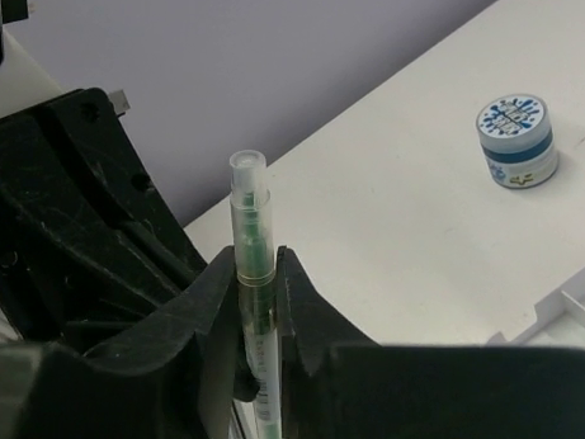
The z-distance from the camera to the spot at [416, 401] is 3 cm.
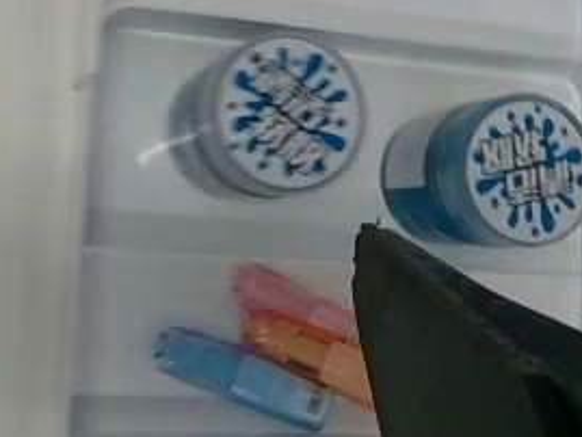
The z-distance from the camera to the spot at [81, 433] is 37 cm.
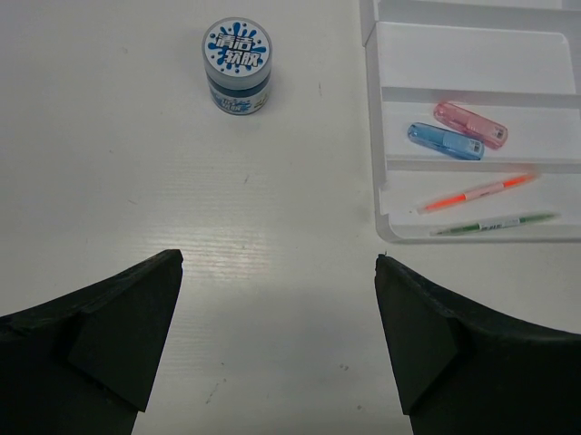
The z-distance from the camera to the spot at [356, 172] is 38 cm.
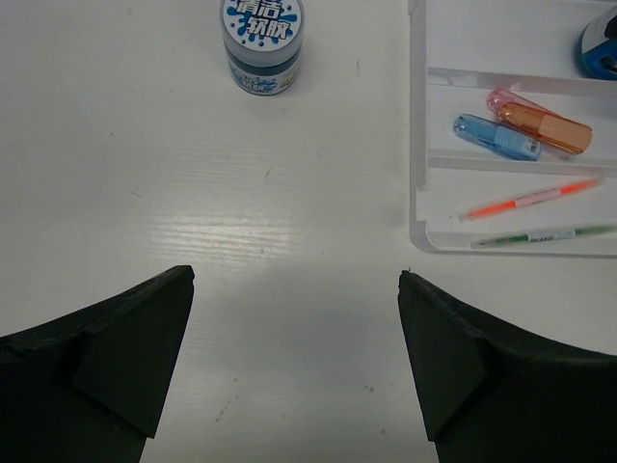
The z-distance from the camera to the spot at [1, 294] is 31 cm.
